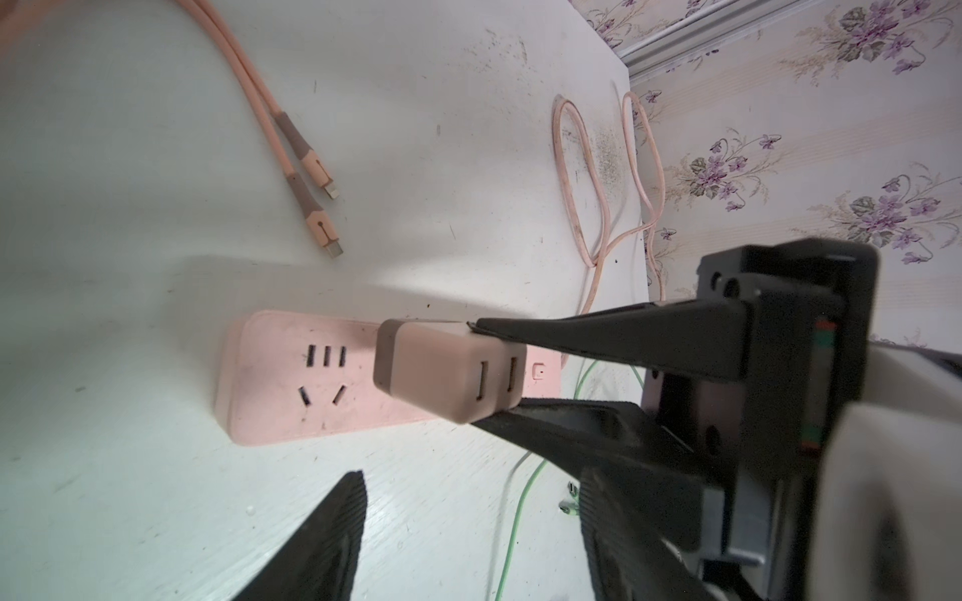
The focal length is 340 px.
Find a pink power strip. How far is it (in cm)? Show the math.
Pixel: (295, 386)
Opposite edges: (310, 314), (328, 434)
Size in pixels = √((328 − 310)² + (434 − 314)²) = 121 px
True size ≈ 4.6 cm
Distance from the camera = focal length × true size / size in pixels = 340 × 4.6 / 121 = 12.9 cm
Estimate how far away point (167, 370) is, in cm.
11.8
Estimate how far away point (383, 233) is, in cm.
18.8
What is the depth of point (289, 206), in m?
0.152
